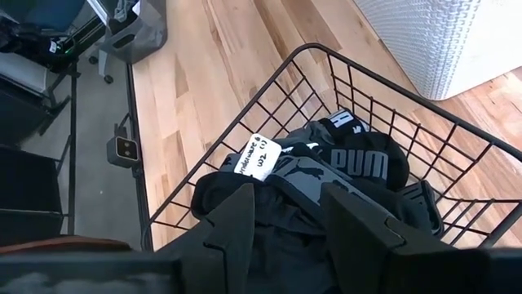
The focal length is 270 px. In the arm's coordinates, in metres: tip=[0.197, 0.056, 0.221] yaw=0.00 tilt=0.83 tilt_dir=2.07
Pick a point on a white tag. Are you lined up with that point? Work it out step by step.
White tag: pixel (259, 155)
Where the gripper would land if lowered vertically: (369, 225)
Offset right in the picture ≈ -0.086 m
Offset up in the picture ≈ 0.067 m
Picture right, in the arm's axes = (cos(yaw), sin(yaw)) = (cos(0.00), sin(0.00)) = (1.000, 0.000)
Picture up, in the arm's axes = (-sin(yaw), cos(yaw)) = (0.000, 1.000)
Move = offset right × picture right + offset up × picture up = -0.086 × (1.000, 0.000) + 0.067 × (0.000, 1.000) = (-0.086, 0.067) m
New position = tip + move = (0.197, 0.056) + (-0.086, 0.067) = (0.111, 0.123) m
Distance to move = √((-0.086)² + 0.067²) = 0.109 m
Lined up (within 0.02 m)? 0.109 ≥ 0.02, so no
